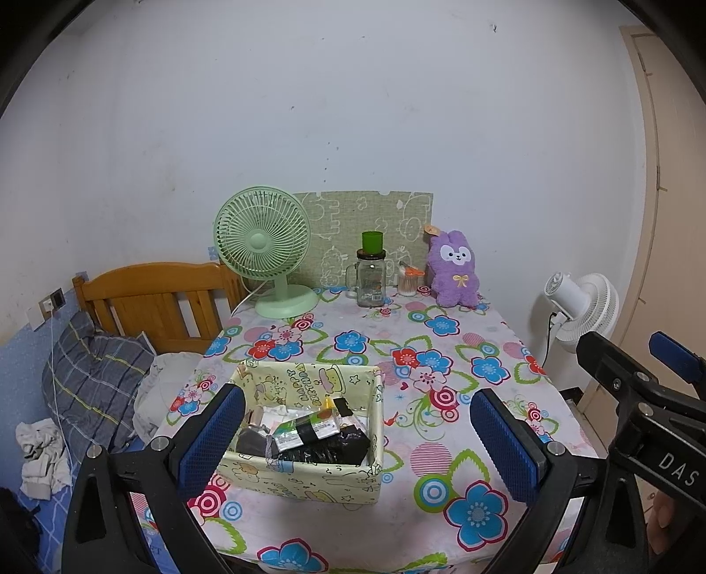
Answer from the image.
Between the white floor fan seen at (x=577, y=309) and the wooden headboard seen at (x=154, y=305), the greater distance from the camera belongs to the wooden headboard.
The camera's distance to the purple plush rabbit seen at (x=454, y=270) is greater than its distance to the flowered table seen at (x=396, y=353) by 15.0 cm.
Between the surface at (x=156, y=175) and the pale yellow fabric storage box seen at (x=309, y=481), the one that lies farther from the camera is the surface at (x=156, y=175).
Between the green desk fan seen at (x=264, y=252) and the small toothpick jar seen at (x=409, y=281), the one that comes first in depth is the green desk fan.
